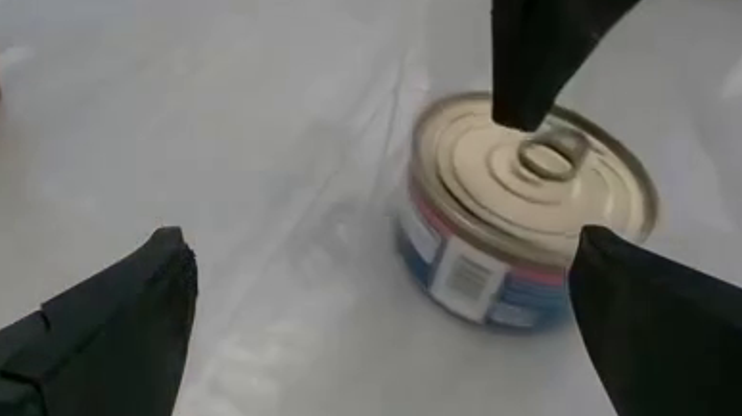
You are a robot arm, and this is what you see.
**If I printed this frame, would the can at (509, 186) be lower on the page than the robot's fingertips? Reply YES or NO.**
NO.

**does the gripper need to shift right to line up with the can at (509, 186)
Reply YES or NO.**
YES.

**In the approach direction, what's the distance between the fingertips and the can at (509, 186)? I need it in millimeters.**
103

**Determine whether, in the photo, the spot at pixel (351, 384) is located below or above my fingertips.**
Below.

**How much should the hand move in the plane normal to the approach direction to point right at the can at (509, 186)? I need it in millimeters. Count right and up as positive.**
[53, -29]

